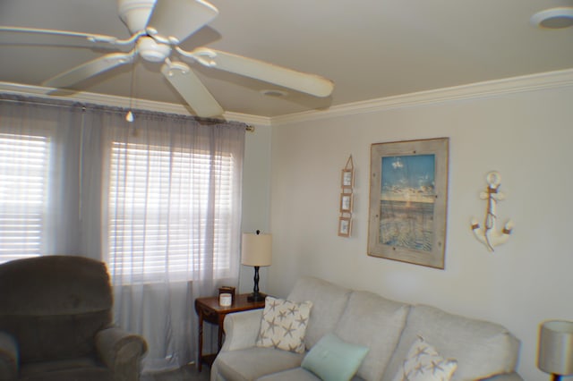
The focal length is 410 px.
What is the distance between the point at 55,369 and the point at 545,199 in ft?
11.2

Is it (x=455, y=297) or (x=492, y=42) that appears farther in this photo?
(x=455, y=297)

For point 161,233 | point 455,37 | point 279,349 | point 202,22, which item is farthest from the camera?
point 161,233

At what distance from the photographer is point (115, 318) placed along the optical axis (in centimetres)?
380

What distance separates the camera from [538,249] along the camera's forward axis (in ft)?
8.34

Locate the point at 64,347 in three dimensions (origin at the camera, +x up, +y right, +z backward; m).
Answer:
(-1.19, -1.68, -3.13)

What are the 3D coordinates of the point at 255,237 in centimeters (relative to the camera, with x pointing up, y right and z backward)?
(-46, -30, -402)

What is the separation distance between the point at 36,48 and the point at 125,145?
144 centimetres

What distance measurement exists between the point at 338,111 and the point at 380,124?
48 cm

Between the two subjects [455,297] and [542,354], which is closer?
[542,354]

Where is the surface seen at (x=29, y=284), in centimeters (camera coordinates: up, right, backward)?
(-72, -196, -318)

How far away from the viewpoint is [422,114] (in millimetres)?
3203

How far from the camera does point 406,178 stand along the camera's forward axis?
3248 millimetres

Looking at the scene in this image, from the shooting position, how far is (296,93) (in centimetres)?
332

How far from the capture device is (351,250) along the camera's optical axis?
3715mm

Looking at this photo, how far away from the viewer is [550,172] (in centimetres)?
252

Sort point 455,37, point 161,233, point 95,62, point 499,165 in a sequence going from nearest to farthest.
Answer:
point 95,62 → point 455,37 → point 499,165 → point 161,233

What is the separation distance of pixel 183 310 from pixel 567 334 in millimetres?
3202

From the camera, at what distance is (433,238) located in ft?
10.0

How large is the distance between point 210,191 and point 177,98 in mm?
983

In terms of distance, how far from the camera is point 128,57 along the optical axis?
1636 mm

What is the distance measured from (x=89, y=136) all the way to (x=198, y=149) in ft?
3.28

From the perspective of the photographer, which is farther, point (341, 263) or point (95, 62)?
point (341, 263)
